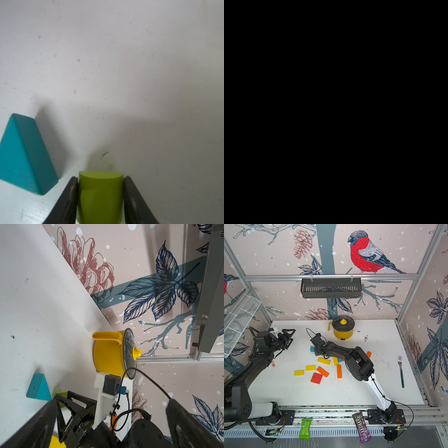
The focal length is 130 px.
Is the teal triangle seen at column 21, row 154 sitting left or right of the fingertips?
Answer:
Going by the photo, left.
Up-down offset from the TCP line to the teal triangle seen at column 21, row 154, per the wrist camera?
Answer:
Roughly 25mm up.
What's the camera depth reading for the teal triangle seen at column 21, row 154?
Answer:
Around 86mm.
